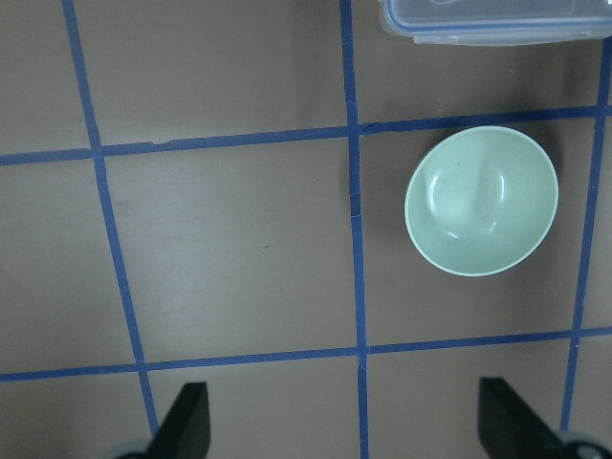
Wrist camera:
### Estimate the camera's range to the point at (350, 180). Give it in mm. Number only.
437

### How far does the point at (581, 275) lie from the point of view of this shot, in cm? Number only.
47.1

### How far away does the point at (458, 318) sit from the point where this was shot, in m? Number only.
0.484

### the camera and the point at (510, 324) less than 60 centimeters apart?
yes

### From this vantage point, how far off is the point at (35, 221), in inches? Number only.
17.4

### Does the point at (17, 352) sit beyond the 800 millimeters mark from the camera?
no

